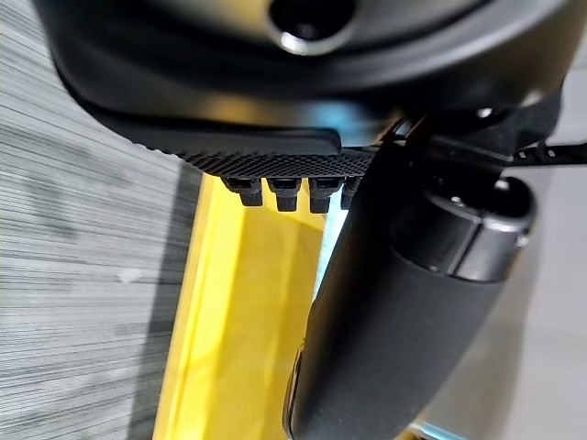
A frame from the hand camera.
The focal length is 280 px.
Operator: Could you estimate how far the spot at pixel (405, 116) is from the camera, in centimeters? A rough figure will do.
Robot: 5 cm
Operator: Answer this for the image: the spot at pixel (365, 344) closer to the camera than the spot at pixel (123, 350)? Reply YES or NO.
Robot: YES
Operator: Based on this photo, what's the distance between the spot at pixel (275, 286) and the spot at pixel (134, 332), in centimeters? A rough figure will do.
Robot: 33 cm
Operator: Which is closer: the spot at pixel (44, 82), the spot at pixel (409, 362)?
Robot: the spot at pixel (409, 362)
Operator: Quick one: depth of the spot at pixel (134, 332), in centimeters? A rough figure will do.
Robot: 62 cm
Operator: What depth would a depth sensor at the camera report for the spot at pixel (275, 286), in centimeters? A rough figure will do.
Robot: 73 cm
